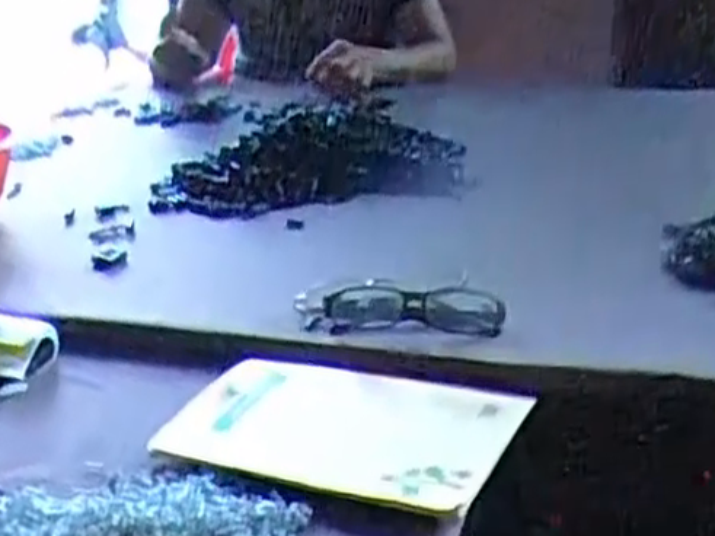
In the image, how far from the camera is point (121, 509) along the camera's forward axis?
573 mm

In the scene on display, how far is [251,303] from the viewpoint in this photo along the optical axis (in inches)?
49.03

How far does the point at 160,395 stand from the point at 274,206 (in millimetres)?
369

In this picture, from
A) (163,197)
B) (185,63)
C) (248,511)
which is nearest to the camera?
(248,511)

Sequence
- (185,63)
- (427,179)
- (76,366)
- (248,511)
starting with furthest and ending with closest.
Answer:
1. (185,63)
2. (427,179)
3. (76,366)
4. (248,511)

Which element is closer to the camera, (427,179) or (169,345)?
(169,345)

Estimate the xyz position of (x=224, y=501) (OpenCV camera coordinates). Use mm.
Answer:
(-76, 134, 576)

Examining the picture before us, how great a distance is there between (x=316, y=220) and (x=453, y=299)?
0.356 metres

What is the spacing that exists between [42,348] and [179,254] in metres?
0.387

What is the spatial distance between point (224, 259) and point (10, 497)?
56.2cm

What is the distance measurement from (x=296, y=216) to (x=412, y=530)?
1.732 ft

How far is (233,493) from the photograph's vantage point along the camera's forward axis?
1.908 feet

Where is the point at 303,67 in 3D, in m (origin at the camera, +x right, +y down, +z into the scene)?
(-0.089, -0.330, 1.663)

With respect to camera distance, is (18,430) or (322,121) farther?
(322,121)

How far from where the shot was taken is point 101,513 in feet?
1.869

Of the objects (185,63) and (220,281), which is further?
(185,63)

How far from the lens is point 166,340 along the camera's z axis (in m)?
0.801

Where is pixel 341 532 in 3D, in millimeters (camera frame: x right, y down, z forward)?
(-9, 146, 556)

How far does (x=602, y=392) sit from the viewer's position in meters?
0.633

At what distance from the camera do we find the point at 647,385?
0.636 meters

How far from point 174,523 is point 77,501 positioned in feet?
0.226

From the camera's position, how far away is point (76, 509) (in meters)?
0.577

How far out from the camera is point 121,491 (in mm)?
594
